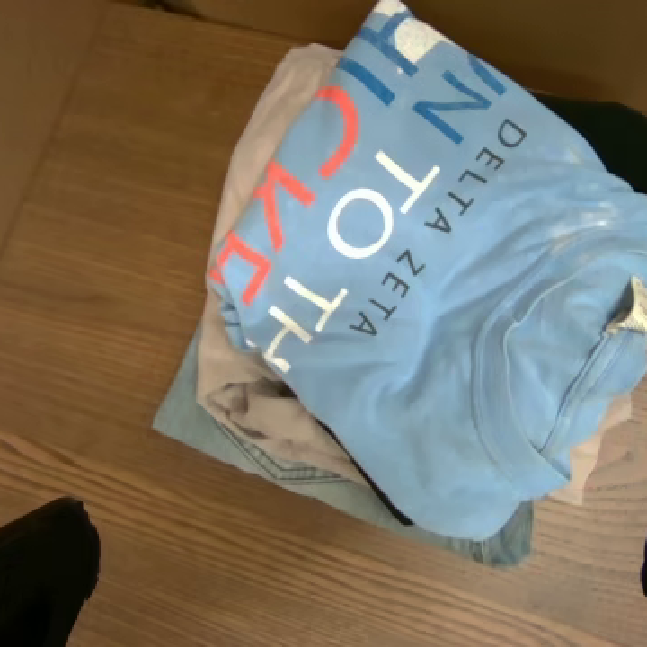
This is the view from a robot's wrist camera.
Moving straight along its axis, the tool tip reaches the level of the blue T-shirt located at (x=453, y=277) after 22.5 centimetres.
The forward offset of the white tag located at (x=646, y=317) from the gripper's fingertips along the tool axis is 18.7 centimetres.
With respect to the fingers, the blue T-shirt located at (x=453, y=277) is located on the right.
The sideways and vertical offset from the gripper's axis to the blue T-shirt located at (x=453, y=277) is 4.5 centimetres right and 4.4 centimetres down.
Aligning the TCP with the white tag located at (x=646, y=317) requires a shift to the right.
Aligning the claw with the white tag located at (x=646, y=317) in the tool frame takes 13.5 centimetres right and 5.0 centimetres down.
